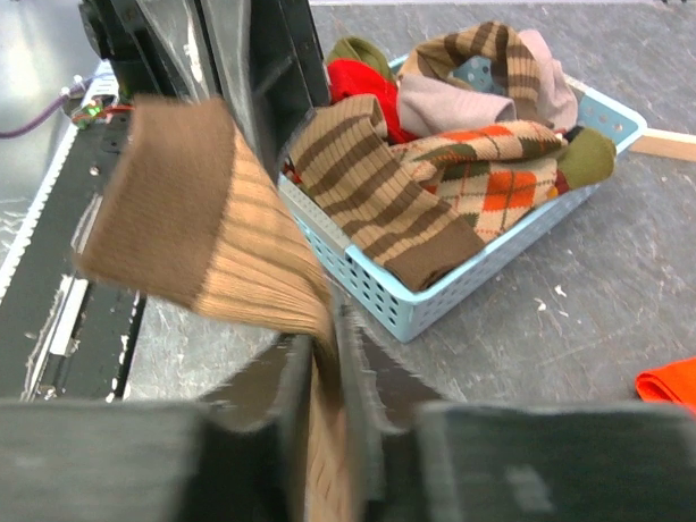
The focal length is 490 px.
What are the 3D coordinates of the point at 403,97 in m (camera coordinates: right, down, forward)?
(0.044, -0.131, 0.391)

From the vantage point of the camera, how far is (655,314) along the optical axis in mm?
410

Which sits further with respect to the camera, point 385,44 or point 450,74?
point 385,44

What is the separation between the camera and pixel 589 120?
1.508ft

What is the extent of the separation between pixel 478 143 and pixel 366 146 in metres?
0.077

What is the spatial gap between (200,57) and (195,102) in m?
0.027

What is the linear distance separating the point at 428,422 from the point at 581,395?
0.378 metres

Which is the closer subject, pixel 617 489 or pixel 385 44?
pixel 617 489

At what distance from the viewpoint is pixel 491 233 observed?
0.343 metres

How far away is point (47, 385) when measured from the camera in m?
0.357

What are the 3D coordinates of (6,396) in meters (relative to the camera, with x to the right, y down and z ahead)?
(-0.251, 0.100, 0.350)

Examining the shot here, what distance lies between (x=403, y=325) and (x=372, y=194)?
3.79 inches

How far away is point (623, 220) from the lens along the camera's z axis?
47.2cm

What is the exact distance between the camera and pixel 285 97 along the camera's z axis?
0.654 ft

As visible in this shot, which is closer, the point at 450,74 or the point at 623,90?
the point at 450,74

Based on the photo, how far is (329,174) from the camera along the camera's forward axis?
1.178ft

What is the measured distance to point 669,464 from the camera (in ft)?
0.105

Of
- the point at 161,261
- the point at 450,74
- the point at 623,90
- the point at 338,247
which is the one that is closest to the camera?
the point at 161,261

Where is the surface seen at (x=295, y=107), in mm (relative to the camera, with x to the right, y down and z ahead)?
(-22, -63, 201)

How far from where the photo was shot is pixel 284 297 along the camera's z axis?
0.126m

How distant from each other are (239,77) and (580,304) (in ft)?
1.186

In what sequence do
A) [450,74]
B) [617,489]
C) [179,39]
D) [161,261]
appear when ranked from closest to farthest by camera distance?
[617,489]
[161,261]
[179,39]
[450,74]

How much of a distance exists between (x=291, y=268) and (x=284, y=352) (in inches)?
1.28
